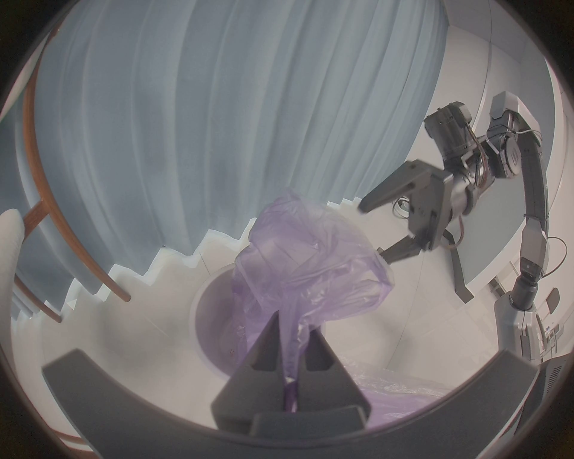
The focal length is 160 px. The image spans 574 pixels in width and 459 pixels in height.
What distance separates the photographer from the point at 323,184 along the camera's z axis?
0.79 m

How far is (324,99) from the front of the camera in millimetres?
482

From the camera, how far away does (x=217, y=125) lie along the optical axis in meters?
0.35

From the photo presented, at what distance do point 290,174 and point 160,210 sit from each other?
0.46 m

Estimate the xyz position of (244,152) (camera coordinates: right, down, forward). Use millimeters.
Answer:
(-115, -211, 389)

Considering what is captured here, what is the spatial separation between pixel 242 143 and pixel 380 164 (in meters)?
1.11

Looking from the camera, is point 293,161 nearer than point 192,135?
No

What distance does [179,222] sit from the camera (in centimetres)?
38.6

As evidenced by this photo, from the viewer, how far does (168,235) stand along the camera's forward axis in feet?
1.40

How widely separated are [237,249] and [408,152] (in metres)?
1.91

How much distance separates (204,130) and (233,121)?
0.09 metres

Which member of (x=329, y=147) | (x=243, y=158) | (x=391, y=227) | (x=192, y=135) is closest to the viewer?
(x=192, y=135)

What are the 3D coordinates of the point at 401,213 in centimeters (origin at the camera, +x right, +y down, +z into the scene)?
(111.8, -16.1, 130.6)

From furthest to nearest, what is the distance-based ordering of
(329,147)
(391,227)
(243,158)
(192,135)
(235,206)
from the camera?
(391,227) > (329,147) > (235,206) > (243,158) > (192,135)

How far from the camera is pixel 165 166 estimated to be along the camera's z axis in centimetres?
28.3

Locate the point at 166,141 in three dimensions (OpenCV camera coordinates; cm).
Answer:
(-25.6, -18.8, 24.9)

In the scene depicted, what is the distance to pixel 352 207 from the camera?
3.754 feet

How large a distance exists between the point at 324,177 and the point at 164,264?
2.622 ft

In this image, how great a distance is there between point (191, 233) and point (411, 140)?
6.376 ft

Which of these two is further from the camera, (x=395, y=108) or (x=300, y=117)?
(x=395, y=108)

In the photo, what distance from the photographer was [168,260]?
471mm

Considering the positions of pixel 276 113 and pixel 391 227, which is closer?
pixel 276 113

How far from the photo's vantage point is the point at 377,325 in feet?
1.56
